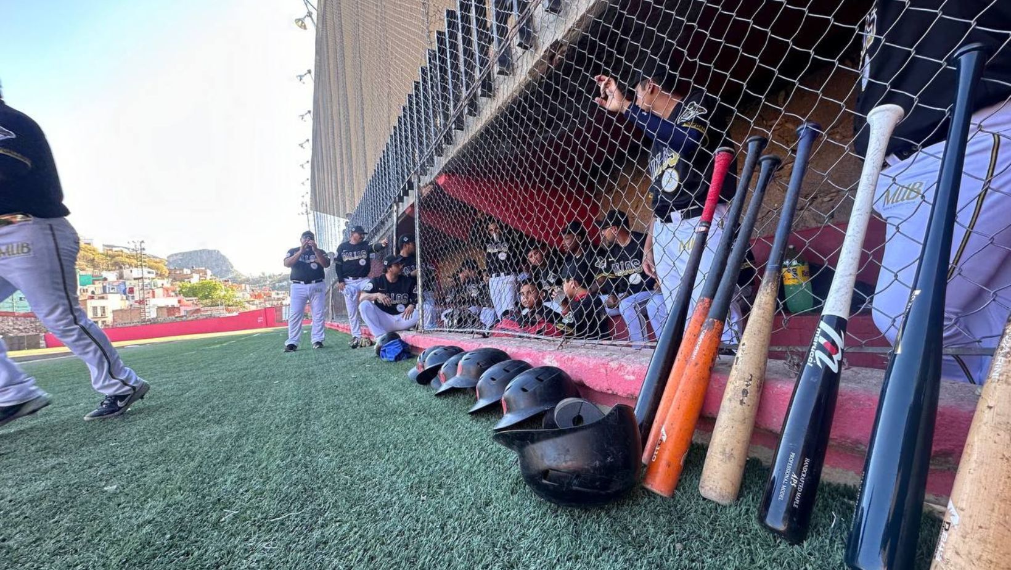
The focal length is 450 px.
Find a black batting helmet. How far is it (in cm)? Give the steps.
Pixel: (581, 459)
Opposite edges: (519, 462), (641, 454)
Size in the image = √((641 − 519)² + (462 − 454)²) = 122 px
True size ≈ 24.7 cm
Depth = focal length × true size / size in the image = 450 × 24.7 / 122 = 91.1 cm
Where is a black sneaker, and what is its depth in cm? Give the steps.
Pixel: (118, 403)
Opposite edges: (84, 420), (150, 386)
Size in the image = √((150 − 84)² + (420 − 386)²) = 74 px
True size ≈ 34.4 cm
Depth = focal length × true size / size in the image = 450 × 34.4 / 74 = 209.2 cm
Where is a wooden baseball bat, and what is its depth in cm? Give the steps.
Pixel: (753, 352)
Opposite edges: (717, 501), (811, 124)
Size in the image = √((811 − 717)² + (501 − 124)²) = 389 px
True size ≈ 80.8 cm
Depth = focal length × true size / size in the image = 450 × 80.8 / 389 = 93.5 cm
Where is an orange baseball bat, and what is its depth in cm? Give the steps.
Pixel: (703, 355)
Opposite edges: (654, 492), (769, 155)
Size in the image = √((769 − 654)² + (492 − 155)²) = 356 px
True size ≈ 80.6 cm
Depth = focal length × true size / size in the image = 450 × 80.6 / 356 = 101.9 cm
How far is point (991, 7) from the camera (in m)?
0.920
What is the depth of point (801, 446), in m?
0.804
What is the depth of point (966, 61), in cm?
83.5
